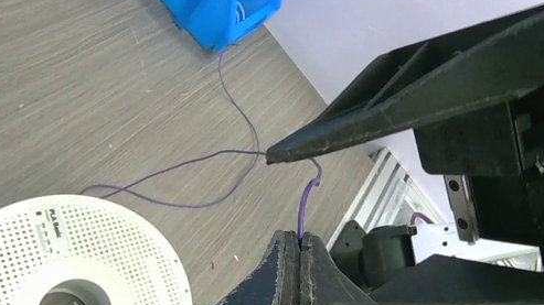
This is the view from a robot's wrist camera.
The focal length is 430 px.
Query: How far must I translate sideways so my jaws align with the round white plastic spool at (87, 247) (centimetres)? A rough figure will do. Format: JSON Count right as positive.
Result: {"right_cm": -18}
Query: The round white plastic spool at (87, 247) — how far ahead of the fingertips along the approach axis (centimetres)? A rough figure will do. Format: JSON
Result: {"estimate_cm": 11}
